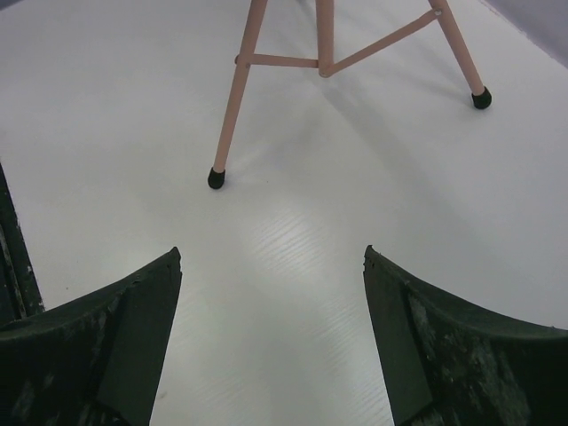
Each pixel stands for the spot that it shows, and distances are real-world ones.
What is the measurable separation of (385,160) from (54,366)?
406mm

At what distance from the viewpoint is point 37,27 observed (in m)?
0.59

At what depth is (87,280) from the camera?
410 mm

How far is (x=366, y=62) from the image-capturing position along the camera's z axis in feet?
1.59

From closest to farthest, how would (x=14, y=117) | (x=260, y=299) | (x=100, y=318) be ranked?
(x=100, y=318) → (x=260, y=299) → (x=14, y=117)

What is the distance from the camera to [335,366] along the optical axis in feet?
1.14

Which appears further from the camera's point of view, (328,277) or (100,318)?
(328,277)

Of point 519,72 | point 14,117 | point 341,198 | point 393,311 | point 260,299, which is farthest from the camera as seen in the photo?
point 14,117

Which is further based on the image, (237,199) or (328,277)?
(237,199)

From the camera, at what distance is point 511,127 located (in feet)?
1.39

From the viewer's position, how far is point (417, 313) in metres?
0.09

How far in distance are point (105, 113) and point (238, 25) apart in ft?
0.79

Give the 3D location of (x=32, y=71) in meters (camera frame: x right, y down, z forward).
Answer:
(-0.406, -0.229, 0.550)

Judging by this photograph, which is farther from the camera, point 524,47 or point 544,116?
point 524,47

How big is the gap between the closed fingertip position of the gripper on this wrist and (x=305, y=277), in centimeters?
24.1

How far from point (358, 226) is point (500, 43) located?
1.091 feet

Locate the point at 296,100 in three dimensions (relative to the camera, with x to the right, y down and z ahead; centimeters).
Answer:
(1.4, -15.5, 47.2)

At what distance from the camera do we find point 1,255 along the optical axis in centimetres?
44.0

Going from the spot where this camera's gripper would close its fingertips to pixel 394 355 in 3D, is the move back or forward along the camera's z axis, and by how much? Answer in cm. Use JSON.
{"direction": "back", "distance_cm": 4.0}

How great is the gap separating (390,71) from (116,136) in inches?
15.30

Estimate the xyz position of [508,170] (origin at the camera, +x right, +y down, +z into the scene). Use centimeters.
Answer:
(25.9, -5.2, 40.3)

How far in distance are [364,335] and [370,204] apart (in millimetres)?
146

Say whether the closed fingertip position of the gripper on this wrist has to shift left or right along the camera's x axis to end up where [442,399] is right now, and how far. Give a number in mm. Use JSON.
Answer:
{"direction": "right", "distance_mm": 41}

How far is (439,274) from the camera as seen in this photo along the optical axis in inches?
14.52

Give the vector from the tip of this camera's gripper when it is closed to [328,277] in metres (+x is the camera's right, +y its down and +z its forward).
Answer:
(0.052, 0.048, 0.232)

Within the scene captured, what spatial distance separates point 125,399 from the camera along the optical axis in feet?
0.32

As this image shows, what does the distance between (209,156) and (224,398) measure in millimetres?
285
